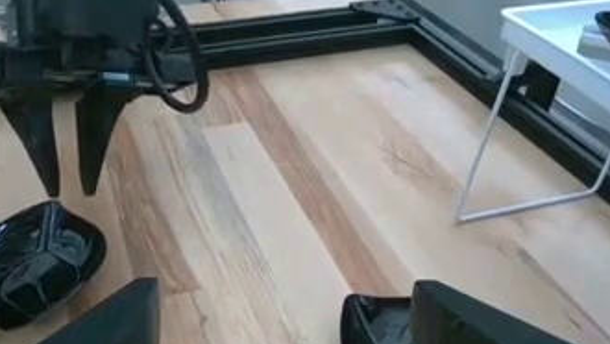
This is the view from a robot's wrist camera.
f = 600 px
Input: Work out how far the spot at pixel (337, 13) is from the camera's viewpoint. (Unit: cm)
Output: 72.1 cm.
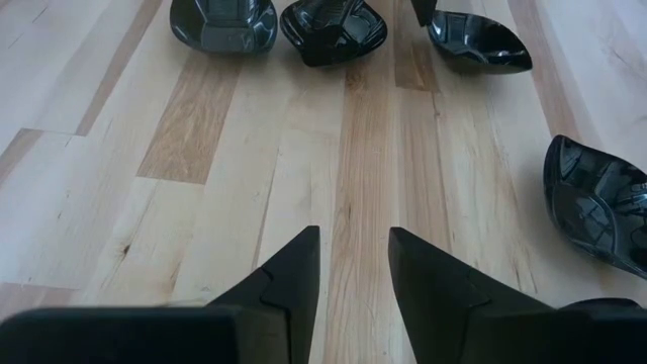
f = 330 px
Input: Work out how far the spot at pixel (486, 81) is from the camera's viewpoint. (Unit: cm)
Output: 30.2 cm.
